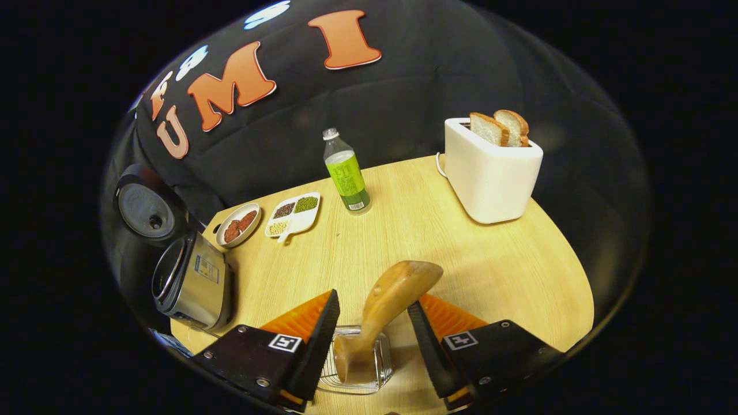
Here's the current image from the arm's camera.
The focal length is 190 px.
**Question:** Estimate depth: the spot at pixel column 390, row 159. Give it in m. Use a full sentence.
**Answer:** The spot at pixel column 390, row 159 has a depth from the camera of 0.561 m.

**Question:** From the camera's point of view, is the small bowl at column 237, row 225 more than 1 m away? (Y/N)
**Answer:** N.

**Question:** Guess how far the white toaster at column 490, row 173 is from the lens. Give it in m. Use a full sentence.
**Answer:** The camera sees the white toaster at column 490, row 173 at a depth of 0.212 m.

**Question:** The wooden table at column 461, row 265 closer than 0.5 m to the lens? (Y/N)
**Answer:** Y.

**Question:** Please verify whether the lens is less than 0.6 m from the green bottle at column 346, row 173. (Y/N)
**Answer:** Y.

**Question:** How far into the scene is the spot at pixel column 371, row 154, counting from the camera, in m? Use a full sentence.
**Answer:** The distance from the camera to the spot at pixel column 371, row 154 is 0.549 m.

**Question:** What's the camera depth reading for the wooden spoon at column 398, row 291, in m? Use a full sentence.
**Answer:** The camera is separated from the wooden spoon at column 398, row 291 by 0.111 m.

